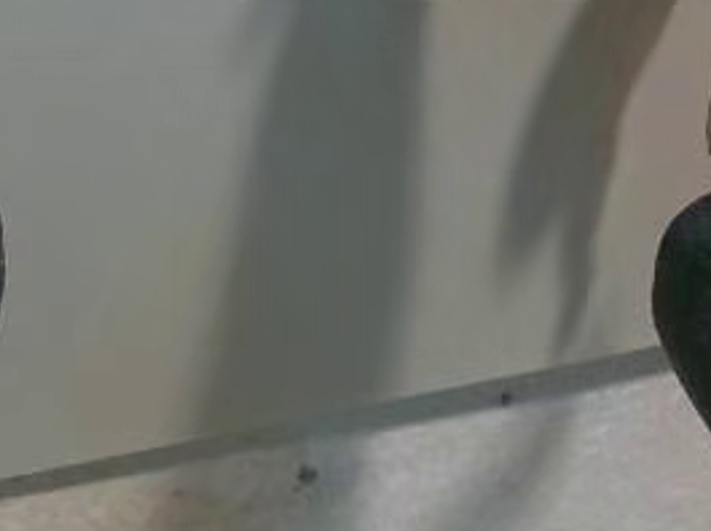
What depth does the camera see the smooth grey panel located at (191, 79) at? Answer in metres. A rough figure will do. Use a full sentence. Looking through the camera, the smooth grey panel located at (191, 79) is about 0.20 m away.
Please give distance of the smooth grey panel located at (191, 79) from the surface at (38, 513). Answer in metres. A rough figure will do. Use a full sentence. Between the smooth grey panel located at (191, 79) and the surface at (38, 513), the distance is 0.10 m.
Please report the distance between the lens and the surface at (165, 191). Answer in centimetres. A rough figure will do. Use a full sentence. Relative to the camera, the surface at (165, 191) sits at a depth of 21 cm.
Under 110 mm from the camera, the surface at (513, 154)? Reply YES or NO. NO
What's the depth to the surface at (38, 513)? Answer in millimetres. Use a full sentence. Along the camera's viewing axis, the surface at (38, 513) is 238 mm out.
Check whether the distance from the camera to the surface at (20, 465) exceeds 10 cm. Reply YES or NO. YES
